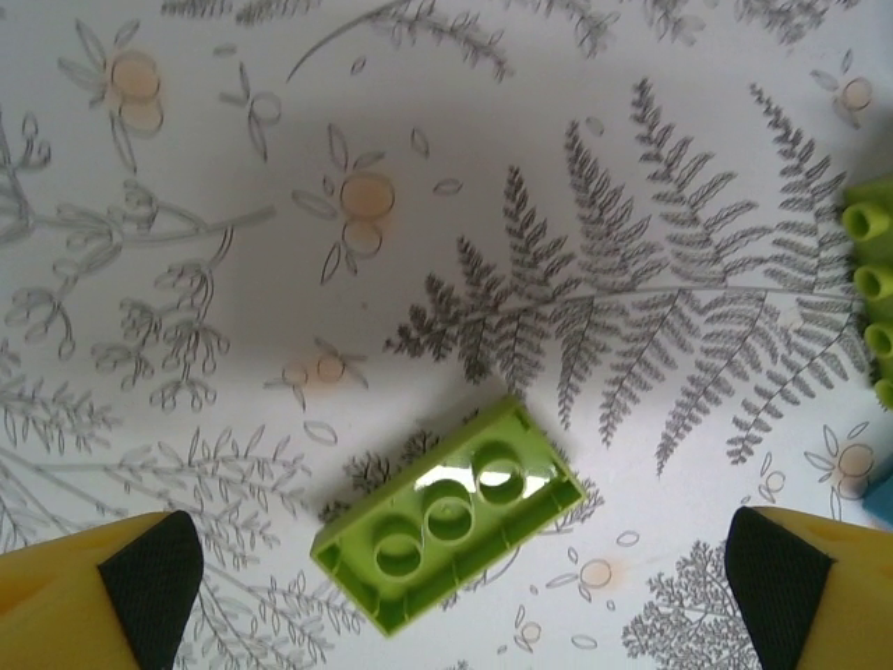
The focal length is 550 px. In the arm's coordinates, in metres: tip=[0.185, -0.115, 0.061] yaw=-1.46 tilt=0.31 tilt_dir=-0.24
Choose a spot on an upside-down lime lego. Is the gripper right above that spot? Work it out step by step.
Upside-down lime lego: pixel (447, 521)
Going straight down, the gripper lands at: (441, 445)
Error right in the image ≈ 0.002 m
Error up in the image ≈ -0.021 m
Image right, in the arm's axes = (cos(yaw), sin(yaw)) = (cos(-1.46), sin(-1.46)) = (0.111, -0.994)
Image up, in the arm's axes = (-sin(yaw), cos(yaw)) = (0.994, 0.111)
Move = error right × image right + error up × image up = 0.002 × (0.111, -0.994) + (-0.021) × (0.994, 0.111) = (-0.021, -0.004) m
New position = tip + move = (0.185, -0.115) + (-0.021, -0.004) = (0.164, -0.119) m
Distance to move = √((-0.021)² + (-0.004)²) = 0.021 m
Lined up (within 0.02 m)? 0.021 ≥ 0.02, so no
